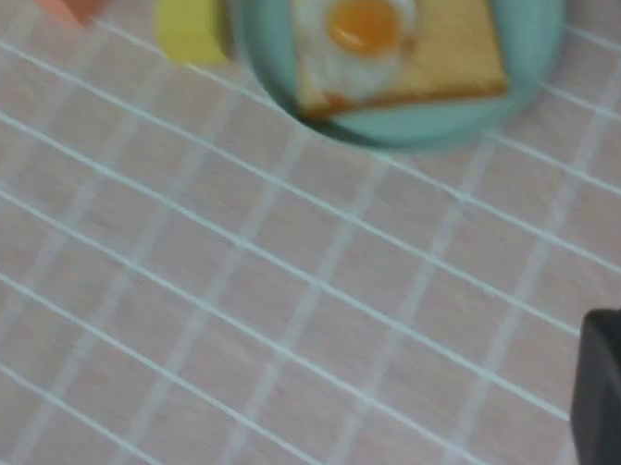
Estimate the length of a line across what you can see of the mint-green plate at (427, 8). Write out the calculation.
Physical span ≈ 18.7 cm
Edge pixels: (237, 8), (563, 8)
Span in pixels = 563 - 237 = 326 px
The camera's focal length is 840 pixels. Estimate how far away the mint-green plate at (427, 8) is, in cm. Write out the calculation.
Depth = focal length × physical span / span in pixels = 840 × 18.7 / 326 = 48.2 cm
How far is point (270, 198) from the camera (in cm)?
47.1
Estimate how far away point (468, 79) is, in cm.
45.5
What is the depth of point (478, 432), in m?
0.415
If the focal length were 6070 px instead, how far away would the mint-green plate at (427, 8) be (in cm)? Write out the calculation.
Depth = focal length × physical span / span in pixels = 6070 × 18.7 / 326 = 348.2 cm
